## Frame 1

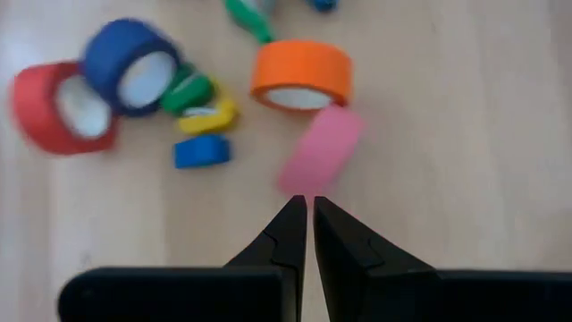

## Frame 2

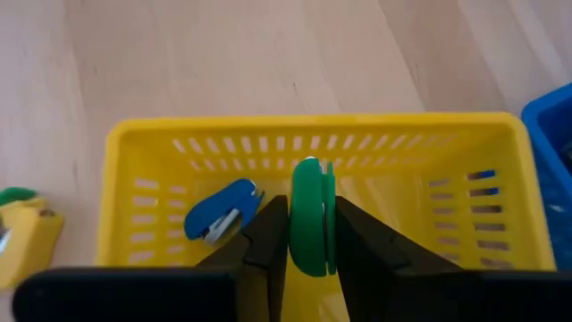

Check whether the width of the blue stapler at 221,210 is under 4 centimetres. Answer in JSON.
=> {"answer": true}
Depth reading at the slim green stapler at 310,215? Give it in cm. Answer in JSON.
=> {"answer_cm": 9.2}
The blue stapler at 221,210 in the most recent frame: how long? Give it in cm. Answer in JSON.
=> {"answer_cm": 3.9}
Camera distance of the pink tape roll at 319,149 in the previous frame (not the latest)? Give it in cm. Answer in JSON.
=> {"answer_cm": 14.8}
